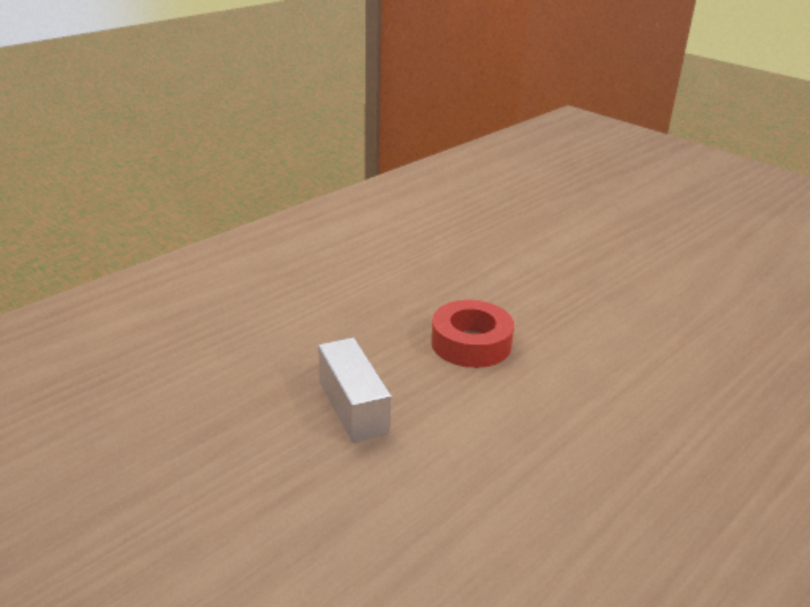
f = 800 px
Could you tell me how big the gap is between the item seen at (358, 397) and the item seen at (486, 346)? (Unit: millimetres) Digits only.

61

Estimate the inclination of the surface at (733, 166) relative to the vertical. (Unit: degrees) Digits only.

90

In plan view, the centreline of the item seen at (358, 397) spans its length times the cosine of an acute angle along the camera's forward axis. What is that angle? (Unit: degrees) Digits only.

24

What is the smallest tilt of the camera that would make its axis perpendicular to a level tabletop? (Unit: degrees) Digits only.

58

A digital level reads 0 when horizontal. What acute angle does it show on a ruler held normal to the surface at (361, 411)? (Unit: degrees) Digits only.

1

